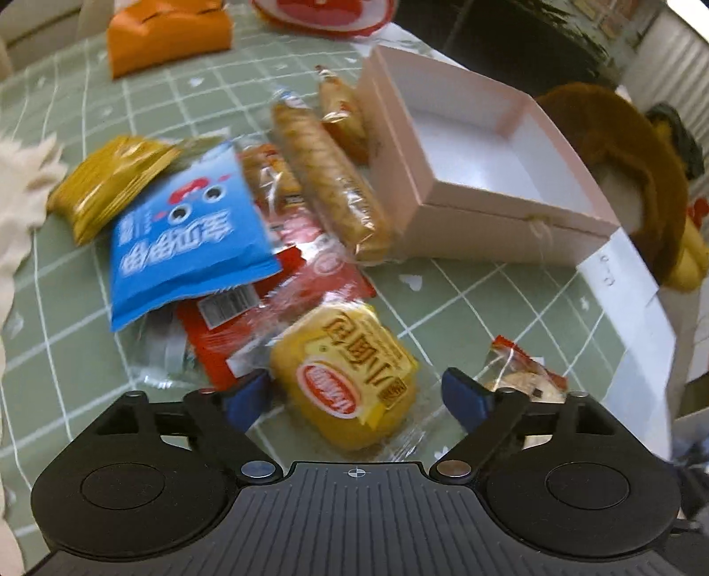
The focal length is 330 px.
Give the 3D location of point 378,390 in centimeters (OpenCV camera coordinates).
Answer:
(1.0, 4.0, 13.3)

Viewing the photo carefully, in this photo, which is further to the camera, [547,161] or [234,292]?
[547,161]

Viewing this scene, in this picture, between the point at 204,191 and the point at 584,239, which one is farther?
the point at 584,239

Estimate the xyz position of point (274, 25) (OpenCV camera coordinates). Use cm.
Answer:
(-11.6, -38.3, 35.0)

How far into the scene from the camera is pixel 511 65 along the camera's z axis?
1.504 meters

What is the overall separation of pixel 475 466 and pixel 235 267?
13.3cm

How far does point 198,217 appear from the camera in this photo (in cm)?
15.9

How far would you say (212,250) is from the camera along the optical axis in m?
0.151

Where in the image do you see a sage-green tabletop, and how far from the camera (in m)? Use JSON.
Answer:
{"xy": [465, 283], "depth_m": 0.221}

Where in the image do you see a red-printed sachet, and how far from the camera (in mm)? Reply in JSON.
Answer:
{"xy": [283, 310], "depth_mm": 166}

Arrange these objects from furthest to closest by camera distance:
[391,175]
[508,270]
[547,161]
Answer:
[547,161]
[508,270]
[391,175]

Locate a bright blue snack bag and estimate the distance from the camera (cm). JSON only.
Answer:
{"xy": [186, 234], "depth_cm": 15.4}

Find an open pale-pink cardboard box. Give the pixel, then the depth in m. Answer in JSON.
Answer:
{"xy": [500, 221], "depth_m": 0.193}

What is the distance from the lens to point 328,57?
341mm

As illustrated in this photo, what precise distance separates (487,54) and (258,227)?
2255 mm

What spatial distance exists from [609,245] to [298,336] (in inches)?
15.28

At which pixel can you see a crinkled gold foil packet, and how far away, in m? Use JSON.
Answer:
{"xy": [111, 181], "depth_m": 0.148}

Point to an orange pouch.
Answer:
(168, 35)

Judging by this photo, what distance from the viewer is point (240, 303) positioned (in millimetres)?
161

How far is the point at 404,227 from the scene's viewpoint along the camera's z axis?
0.192m

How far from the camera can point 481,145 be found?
319 mm

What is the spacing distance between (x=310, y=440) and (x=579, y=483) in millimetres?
130

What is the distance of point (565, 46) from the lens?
1160mm
